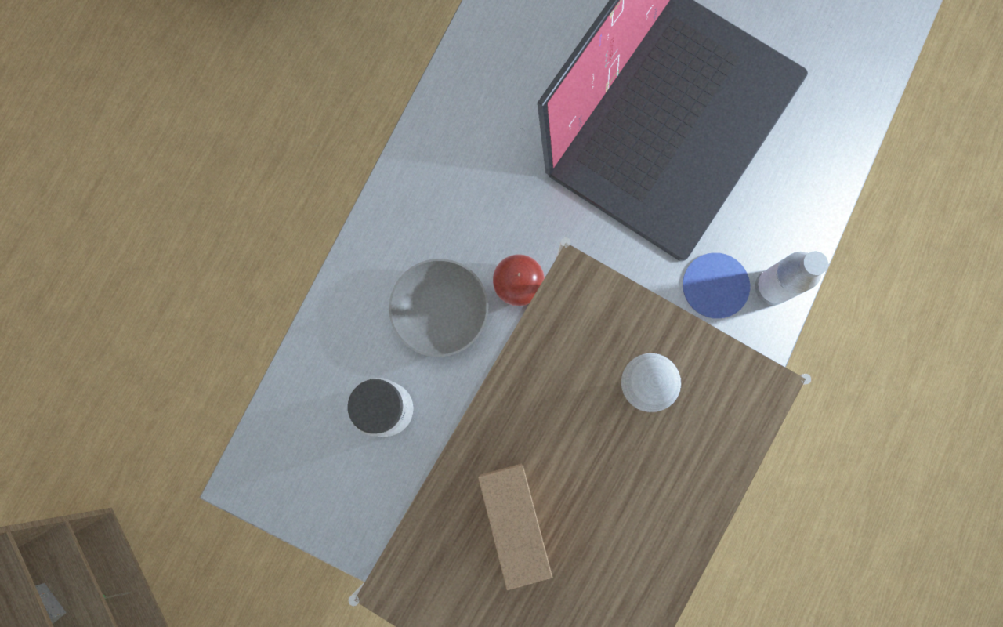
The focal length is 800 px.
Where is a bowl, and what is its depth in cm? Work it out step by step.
Position in the image: (438, 307)
Endpoints: (389, 307), (487, 307)
Size in pixels = 487 - 389 = 98 px
Real size ~ 13.5 cm
Distance = focal length * real size / size in pixels = 800 * 13.5 / 98 = 110.2 cm
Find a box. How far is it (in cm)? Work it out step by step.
Position in the image: (515, 527)
Endpoints: (499, 470), (529, 583)
Size in pixels = sqrt((529 - 499)**2 + (583 - 470)**2) = 117 px
Real size ~ 10.4 cm
Distance = focal length * real size / size in pixels = 800 * 10.4 / 117 = 71.1 cm
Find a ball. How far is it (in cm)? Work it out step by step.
Position in the image: (650, 382)
Endpoints: (621, 382), (680, 382)
Size in pixels = 680 - 621 = 59 px
Real size ~ 5.5 cm
Distance = focal length * real size / size in pixels = 800 * 5.5 / 59 = 74.6 cm
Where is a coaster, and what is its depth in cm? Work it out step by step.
Position in the image: (716, 285)
Endpoints: (682, 285), (749, 285)
Size in pixels = 749 - 682 = 67 px
Real size ~ 9.3 cm
Distance = focal length * real size / size in pixels = 800 * 9.3 / 67 = 111.0 cm
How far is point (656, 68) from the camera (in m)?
1.154
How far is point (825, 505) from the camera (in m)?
1.869
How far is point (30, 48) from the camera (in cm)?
205.5
